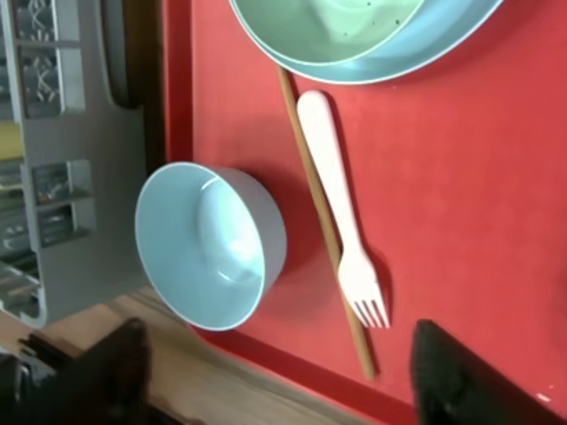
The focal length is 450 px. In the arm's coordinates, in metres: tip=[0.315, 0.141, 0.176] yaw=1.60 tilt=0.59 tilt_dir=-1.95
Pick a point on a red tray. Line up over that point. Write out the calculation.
Red tray: pixel (512, 146)
Going straight down, the gripper lands at: (453, 181)
Offset right in the image ≈ 0.028 m
Offset up in the image ≈ 0.021 m
Image right, in the arm's axes = (cos(yaw), sin(yaw)) = (cos(1.60), sin(1.60)) = (-0.029, 1.000)
Image up, in the arm's axes = (-sin(yaw), cos(yaw)) = (-1.000, -0.029)
Move = offset right × image right + offset up × image up = 0.028 × (-0.029, 1.000) + 0.021 × (-1.000, -0.029) = (-0.022, 0.027) m
Target = tip + move = (0.315, 0.141) + (-0.022, 0.027) = (0.293, 0.168) m
Length of the move = √((-0.022)² + 0.027²) = 0.035 m
Lined up before moving (within 0.02 m)? 0.035 ≥ 0.02, so no
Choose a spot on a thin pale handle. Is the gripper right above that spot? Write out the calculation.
Thin pale handle: pixel (313, 106)
Going straight down, the gripper lands at: (453, 181)
Offset right in the image ≈ -0.085 m
Offset up in the image ≈ 0.038 m
Image right, in the arm's axes = (cos(yaw), sin(yaw)) = (cos(1.60), sin(1.60)) = (-0.029, 1.000)
Image up, in the arm's axes = (-sin(yaw), cos(yaw)) = (-1.000, -0.029)
Move = offset right × image right + offset up × image up = -0.085 × (-0.029, 1.000) + 0.038 × (-1.000, -0.029) = (-0.036, -0.086) m
Target = tip + move = (0.315, 0.141) + (-0.036, -0.086) = (0.279, 0.055) m
Length of the move = √((-0.036)² + (-0.086)²) = 0.093 m
Lined up (within 0.02 m)? 0.093 ≥ 0.02, so no
